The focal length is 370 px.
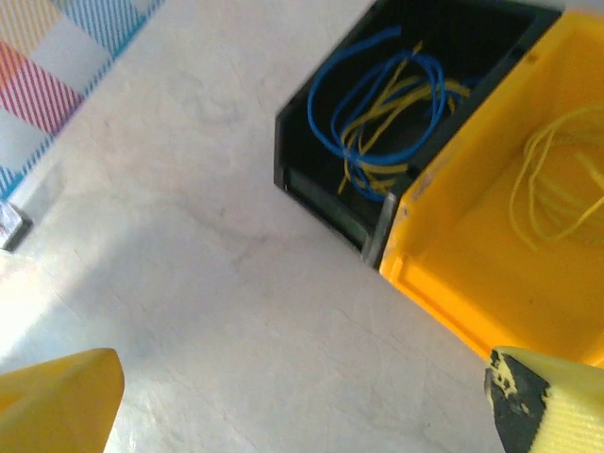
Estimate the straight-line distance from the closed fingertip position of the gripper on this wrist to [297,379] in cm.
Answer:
20.5

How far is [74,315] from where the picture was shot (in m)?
0.42

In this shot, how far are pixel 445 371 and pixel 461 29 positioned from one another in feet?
0.76

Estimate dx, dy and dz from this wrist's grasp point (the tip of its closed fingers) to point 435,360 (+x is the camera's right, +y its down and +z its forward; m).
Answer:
(0.090, 0.053, 0.152)

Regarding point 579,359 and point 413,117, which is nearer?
point 579,359

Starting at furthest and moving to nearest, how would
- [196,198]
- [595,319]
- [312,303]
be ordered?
[196,198], [312,303], [595,319]

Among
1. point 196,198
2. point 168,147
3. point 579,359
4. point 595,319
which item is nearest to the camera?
point 579,359

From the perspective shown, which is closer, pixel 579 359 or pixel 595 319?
pixel 579 359

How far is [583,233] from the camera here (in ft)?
0.73

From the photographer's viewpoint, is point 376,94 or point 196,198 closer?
point 376,94

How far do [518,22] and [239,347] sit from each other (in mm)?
303

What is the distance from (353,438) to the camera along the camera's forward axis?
0.823ft

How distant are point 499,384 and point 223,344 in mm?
267

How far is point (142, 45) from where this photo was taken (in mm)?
568

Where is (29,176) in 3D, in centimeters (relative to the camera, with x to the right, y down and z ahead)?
(-42.8, -8.1, 58.6)

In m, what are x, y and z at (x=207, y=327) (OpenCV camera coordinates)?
(-0.082, 0.091, 0.336)

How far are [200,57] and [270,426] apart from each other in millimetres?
442

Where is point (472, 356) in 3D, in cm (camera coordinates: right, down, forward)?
(11.2, 8.2, 23.6)

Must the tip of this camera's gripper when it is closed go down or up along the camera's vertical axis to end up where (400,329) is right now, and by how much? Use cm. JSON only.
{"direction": "down", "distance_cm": 3.7}

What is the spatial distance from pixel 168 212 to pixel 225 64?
0.651 feet

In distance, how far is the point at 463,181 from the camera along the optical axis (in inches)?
8.87

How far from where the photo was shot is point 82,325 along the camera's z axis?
0.41 metres

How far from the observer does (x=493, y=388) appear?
91 millimetres

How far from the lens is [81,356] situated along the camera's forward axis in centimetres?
8.5

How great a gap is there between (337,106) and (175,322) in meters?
0.25

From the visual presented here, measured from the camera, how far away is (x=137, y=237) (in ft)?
1.38

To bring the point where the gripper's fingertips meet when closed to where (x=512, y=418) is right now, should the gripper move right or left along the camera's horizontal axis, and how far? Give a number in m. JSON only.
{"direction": "right", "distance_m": 0.047}
